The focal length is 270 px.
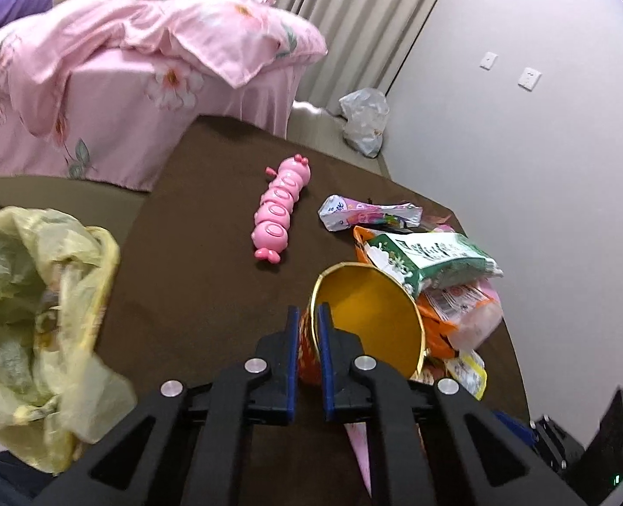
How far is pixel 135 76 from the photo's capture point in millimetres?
292

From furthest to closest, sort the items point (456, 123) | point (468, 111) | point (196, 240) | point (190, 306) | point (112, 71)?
point (456, 123) → point (468, 111) → point (112, 71) → point (196, 240) → point (190, 306)

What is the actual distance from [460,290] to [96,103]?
0.628m

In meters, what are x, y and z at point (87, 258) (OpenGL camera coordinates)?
(-0.181, -0.005, -0.161)

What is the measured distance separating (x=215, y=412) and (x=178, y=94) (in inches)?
17.17

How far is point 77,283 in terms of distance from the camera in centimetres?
14.6

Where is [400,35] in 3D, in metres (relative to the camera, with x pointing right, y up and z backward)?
(0.698, 1.660, -1.462)

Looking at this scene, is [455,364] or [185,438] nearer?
[185,438]

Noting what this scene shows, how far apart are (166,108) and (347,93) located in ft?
6.301

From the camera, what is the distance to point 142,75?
29.3 cm

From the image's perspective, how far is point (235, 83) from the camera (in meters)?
0.277

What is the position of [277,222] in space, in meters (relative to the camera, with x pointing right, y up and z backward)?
(-0.030, 0.027, -0.240)

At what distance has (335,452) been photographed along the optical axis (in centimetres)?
15.5

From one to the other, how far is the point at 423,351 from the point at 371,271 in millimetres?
56

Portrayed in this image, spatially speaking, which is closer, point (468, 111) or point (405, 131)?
point (468, 111)

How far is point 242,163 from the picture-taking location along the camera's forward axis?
11.94 inches

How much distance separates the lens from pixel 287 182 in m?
0.278

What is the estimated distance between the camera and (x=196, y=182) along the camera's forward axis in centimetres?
25.5

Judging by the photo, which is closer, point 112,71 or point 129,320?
point 129,320

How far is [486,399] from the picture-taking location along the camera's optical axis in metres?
0.244

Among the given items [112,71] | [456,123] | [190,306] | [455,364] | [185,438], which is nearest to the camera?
[185,438]

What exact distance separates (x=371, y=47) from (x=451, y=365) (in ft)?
7.098

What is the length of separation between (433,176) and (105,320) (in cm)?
126.8
